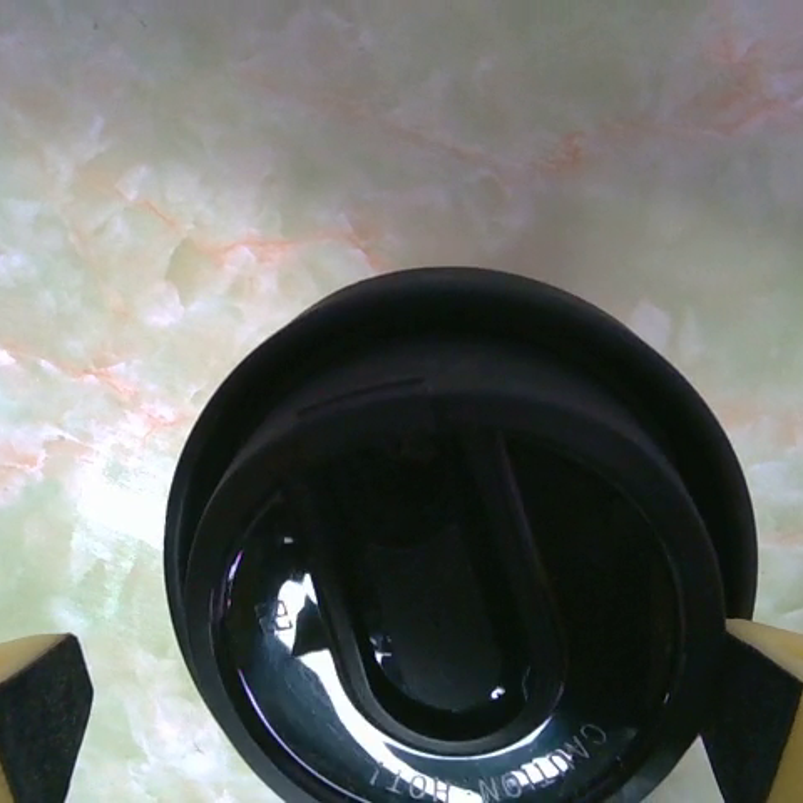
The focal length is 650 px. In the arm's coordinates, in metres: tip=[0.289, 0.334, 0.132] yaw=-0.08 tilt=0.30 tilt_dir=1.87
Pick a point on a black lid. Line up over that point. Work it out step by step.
Black lid: at (459, 544)
Spot straight below the gripper: (388, 654)
Error right in the image ≈ 0.010 m
Error up in the image ≈ 0.018 m
Image right, in the arm's axes = (cos(yaw), sin(yaw)) = (cos(-0.08), sin(-0.08)) = (0.997, -0.080)
Image up, in the arm's axes = (-sin(yaw), cos(yaw)) = (0.080, 0.997)
Move = error right × image right + error up × image up = 0.010 × (0.997, -0.080) + 0.018 × (0.080, 0.997) = (0.011, 0.017) m
Target = tip + move = (0.289, 0.334) + (0.011, 0.017) = (0.300, 0.351) m
Length of the move = √(0.011² + 0.017²) = 0.02025 m
Lined up before moving (within 0.02 m)? 0.02025 ≥ 0.02, so no
